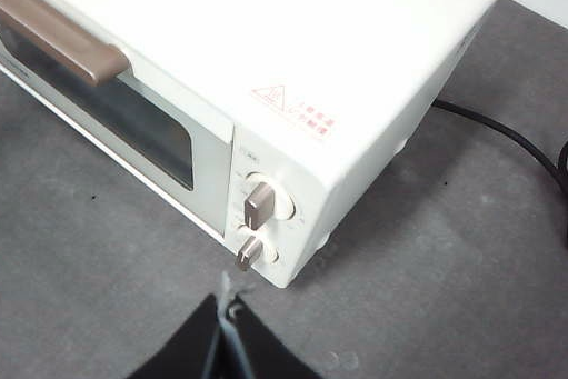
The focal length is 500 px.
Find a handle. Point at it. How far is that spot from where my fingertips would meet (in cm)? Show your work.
Where the fingertips would meet: pixel (223, 306), depth ≈ 13.4 cm
Handle: pixel (96, 60), depth ≈ 29.0 cm
Ahead = object depth - fingertip depth = 29.0 - 13.4 = 15.6 cm
Right of the fingertips ≈ -7.4 cm
Down from the fingertips ≈ -11.2 cm
Distance = √(ahead² + right² + down²) = √(15.6² + (-7.4)² + (-11.2)²) = 20.6 cm
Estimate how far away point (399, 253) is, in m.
0.455
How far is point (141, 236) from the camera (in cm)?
44.9
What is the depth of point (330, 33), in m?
0.293
